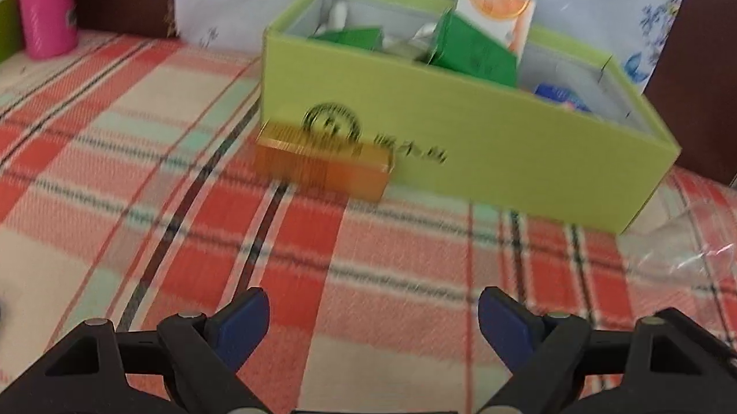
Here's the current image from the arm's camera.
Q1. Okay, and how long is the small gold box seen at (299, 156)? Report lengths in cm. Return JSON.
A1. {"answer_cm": 8.2}

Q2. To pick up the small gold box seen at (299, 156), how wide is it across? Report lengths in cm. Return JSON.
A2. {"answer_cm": 3.3}

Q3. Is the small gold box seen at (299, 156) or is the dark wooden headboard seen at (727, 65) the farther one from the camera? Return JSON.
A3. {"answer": "dark wooden headboard"}

